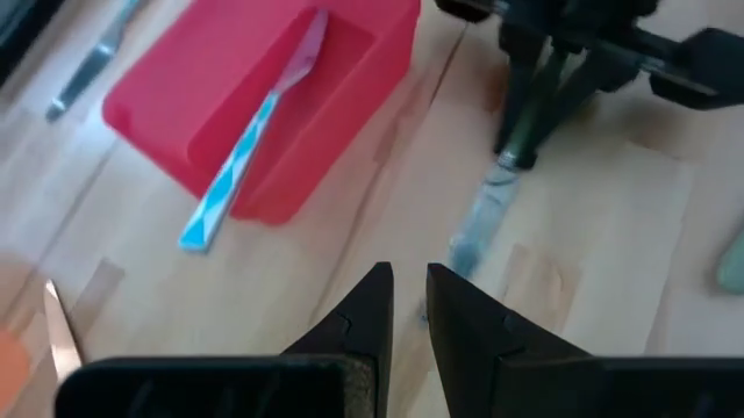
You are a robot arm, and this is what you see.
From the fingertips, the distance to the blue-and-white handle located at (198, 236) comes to 11.6 cm.
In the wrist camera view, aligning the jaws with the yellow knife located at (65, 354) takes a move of 22.4 cm to the left and 12.5 cm down.
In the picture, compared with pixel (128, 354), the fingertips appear higher.
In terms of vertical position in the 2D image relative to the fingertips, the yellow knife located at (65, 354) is further down.
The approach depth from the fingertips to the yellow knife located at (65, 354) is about 11.1 cm.
